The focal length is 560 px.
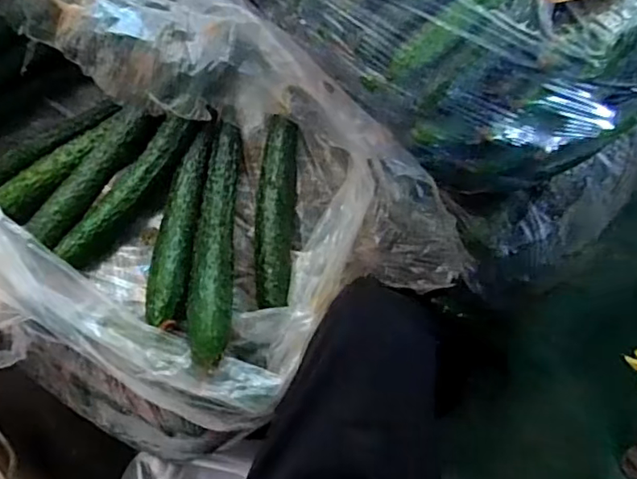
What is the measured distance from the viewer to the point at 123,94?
1.866ft

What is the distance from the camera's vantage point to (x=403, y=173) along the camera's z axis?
23.33 inches

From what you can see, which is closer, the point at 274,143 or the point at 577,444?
the point at 274,143

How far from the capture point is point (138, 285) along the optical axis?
0.528m

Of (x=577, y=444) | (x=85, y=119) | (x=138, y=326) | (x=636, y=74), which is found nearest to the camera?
(x=138, y=326)

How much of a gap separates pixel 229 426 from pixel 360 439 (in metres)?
0.119

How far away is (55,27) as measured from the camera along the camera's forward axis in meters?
0.549

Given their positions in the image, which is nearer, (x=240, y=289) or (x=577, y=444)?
(x=240, y=289)

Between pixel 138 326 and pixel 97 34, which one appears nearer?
pixel 138 326

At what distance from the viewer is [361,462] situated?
1.446 ft

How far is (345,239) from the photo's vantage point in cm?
57.6

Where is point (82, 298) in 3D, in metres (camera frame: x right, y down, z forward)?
(-0.198, 0.050, 0.457)

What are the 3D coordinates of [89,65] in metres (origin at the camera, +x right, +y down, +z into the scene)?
(-0.231, -0.175, 0.555)

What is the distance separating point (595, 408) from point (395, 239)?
56.1 cm

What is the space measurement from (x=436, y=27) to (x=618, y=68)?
16.0 centimetres

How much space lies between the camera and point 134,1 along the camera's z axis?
596 mm

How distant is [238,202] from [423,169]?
0.201 meters

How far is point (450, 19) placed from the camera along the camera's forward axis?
0.539 metres

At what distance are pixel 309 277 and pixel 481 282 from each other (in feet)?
0.892

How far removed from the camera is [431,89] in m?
0.564

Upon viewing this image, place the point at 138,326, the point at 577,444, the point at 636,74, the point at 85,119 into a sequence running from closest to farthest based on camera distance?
1. the point at 138,326
2. the point at 636,74
3. the point at 85,119
4. the point at 577,444

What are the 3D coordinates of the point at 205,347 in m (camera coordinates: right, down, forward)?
(-0.094, 0.089, 0.460)

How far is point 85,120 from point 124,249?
162mm
